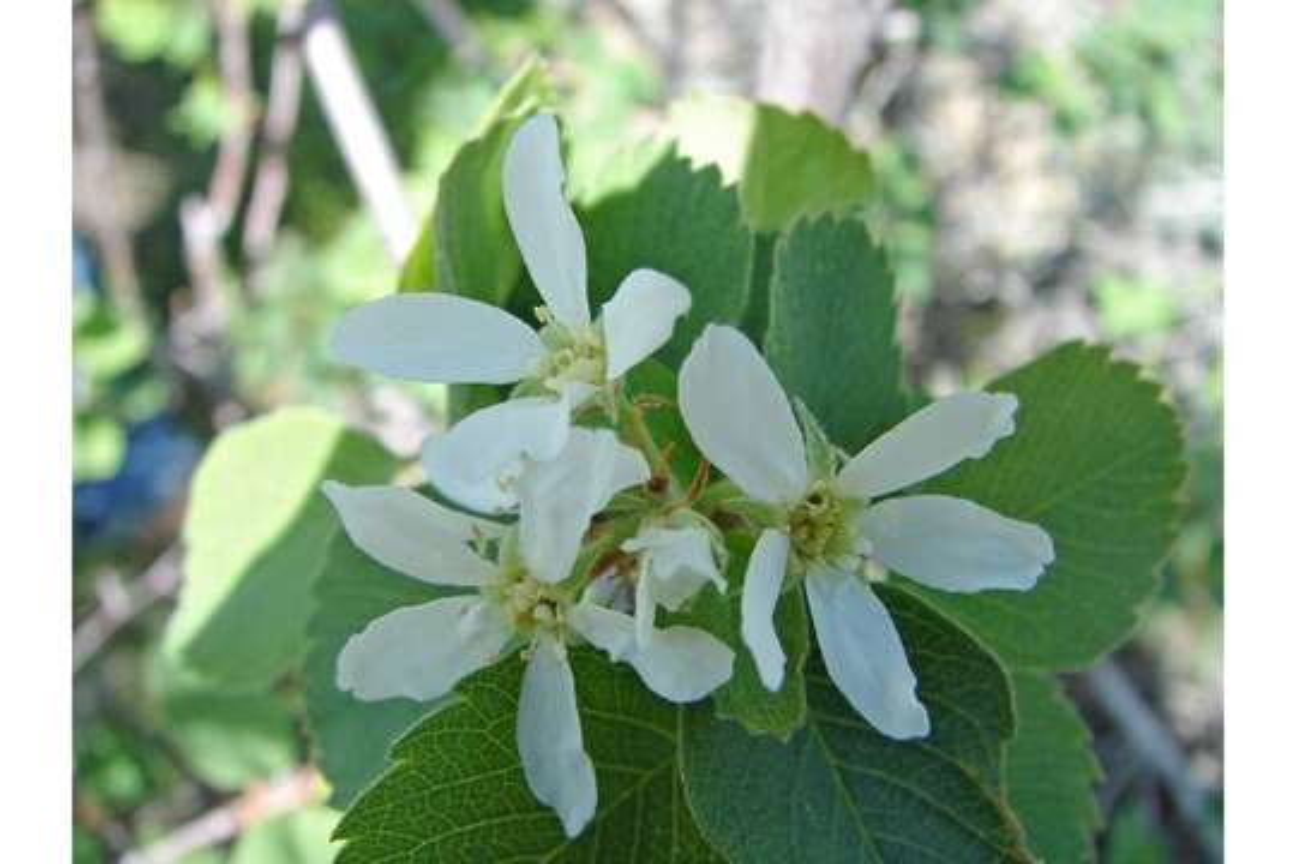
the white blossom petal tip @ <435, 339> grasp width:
6 millimeters.
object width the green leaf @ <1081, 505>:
25 millimeters.
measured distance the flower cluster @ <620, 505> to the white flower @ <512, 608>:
10 millimeters.
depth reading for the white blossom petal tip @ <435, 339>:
146 millimeters.
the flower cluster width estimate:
45 millimeters.
